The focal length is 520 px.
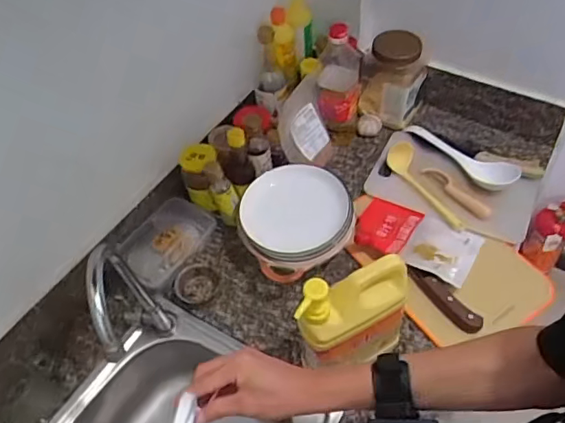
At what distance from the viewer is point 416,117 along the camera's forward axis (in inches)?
45.10

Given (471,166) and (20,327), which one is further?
(471,166)

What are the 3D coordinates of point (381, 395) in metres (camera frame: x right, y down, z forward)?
(0.097, 0.181, 0.516)

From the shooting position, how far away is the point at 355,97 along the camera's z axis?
104.0 cm

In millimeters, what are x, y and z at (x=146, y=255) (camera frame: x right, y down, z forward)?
(-243, 78, 939)

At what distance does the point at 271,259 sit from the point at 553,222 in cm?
112.9

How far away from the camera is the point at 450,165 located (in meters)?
1.03

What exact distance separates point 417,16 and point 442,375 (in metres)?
1.01

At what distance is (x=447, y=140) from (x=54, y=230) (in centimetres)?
79.6

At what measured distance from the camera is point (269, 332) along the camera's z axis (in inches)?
33.19

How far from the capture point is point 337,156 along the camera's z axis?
1092 mm

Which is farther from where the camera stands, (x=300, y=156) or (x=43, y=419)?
(x=300, y=156)

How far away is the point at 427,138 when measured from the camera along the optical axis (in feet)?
3.57

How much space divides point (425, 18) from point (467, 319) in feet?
2.62

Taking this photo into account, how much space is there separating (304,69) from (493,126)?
425 millimetres

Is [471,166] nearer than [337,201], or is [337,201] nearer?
[337,201]

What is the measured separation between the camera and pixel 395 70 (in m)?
1.07

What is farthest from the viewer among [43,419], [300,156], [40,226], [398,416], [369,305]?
[300,156]

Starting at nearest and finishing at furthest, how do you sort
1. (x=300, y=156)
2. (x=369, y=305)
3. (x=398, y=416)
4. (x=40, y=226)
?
1. (x=398, y=416)
2. (x=369, y=305)
3. (x=40, y=226)
4. (x=300, y=156)

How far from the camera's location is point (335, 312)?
2.102 ft

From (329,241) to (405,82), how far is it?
1.457 ft

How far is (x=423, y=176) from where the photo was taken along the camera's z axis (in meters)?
1.02

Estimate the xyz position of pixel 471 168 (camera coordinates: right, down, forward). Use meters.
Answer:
(0.369, -0.084, 1.022)
